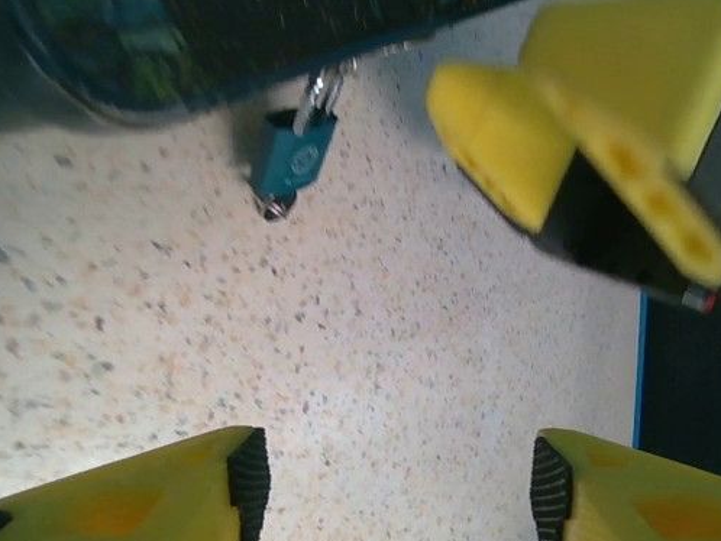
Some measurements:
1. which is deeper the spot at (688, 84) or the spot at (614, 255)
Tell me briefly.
The spot at (614, 255) is the more distant one.
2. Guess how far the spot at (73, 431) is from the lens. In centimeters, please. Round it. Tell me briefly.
Somewhere near 15 centimetres.
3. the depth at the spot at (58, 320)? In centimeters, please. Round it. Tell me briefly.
About 14 centimetres from the camera.
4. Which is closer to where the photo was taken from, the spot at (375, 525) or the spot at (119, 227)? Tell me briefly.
The closer one is the spot at (119, 227).
